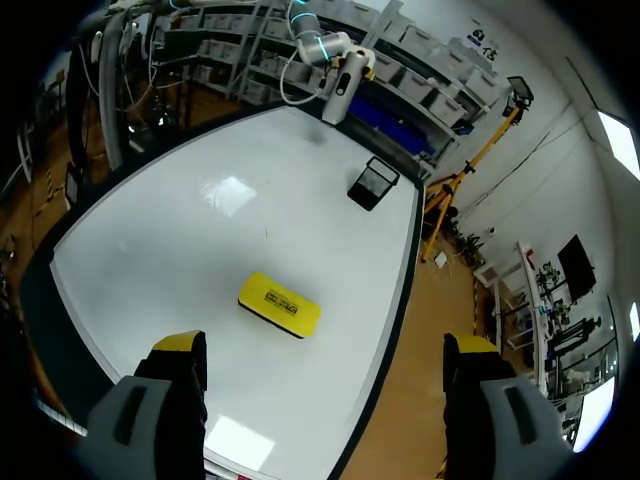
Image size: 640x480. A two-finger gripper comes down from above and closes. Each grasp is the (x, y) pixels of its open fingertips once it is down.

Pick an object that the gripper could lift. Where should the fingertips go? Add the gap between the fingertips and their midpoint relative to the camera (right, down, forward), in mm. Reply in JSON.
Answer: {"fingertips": [[269, 339], [293, 285]], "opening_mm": 90, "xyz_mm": [-60, 93, 278]}

